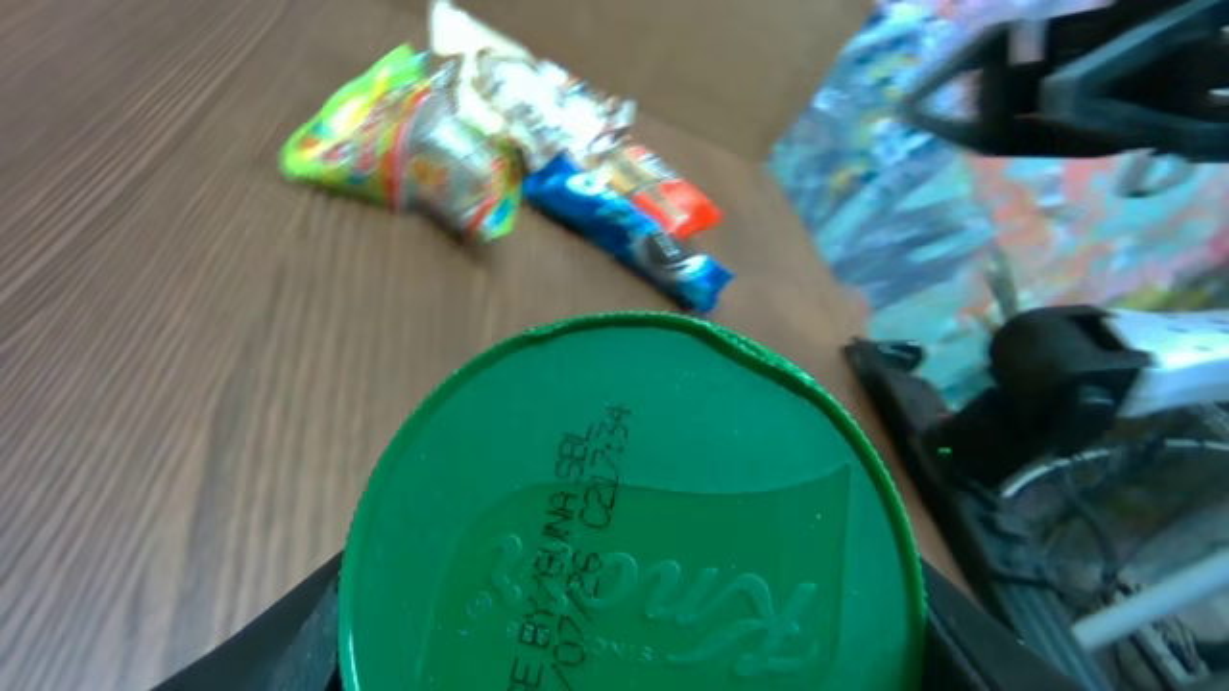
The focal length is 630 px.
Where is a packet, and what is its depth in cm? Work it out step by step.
Position in the image: (569, 192)
Opposite edges: (538, 171), (719, 294)
Size in the image = sqrt((719 - 538)^2 + (294 - 171)^2) = 219 px
Actual size ≈ 18.4 cm
Distance from the camera = focal length * actual size / size in the image = 630 * 18.4 / 219 = 52.9 cm
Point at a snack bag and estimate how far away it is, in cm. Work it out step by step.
Position in the image: (386, 150)
Opposite edges: (324, 104), (517, 169)
Size in the image = sqrt((517 - 324)^2 + (169 - 104)^2) = 204 px
Actual size ≈ 14.2 cm
Distance from the camera = focal length * actual size / size in the image = 630 * 14.2 / 204 = 43.9 cm
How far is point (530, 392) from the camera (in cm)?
7.6
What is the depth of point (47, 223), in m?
0.315
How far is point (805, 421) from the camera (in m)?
0.075
